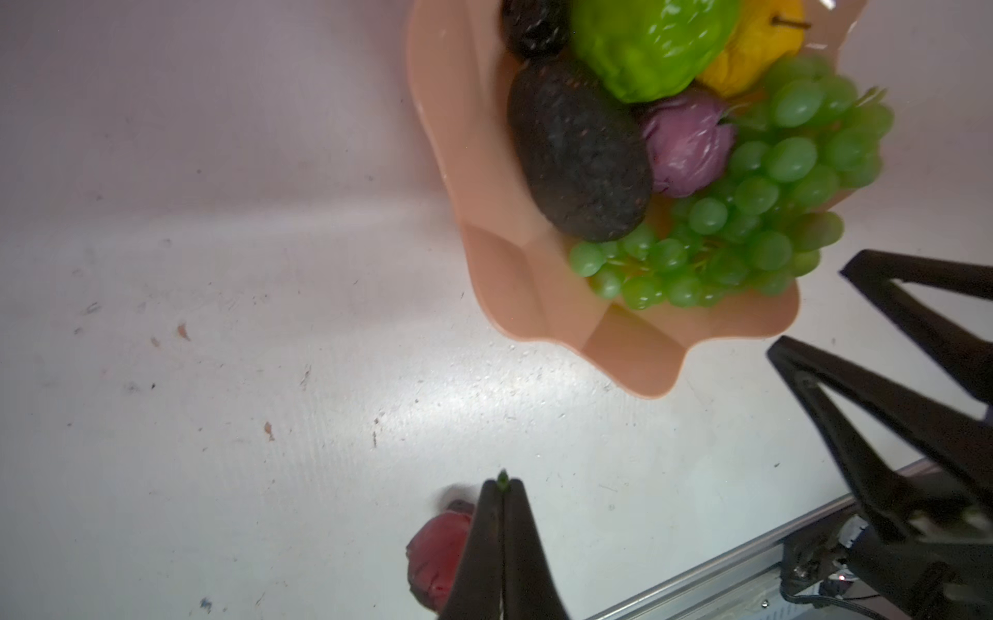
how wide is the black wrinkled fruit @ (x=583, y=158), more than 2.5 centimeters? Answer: Yes.
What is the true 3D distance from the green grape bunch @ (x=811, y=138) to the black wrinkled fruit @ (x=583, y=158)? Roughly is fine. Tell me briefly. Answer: I'd say 11 centimeters.
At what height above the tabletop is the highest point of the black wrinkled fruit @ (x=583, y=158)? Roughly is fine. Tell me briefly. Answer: Its top is 6 centimeters up.
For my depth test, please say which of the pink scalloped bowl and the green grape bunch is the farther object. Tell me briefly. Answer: The green grape bunch is deeper.
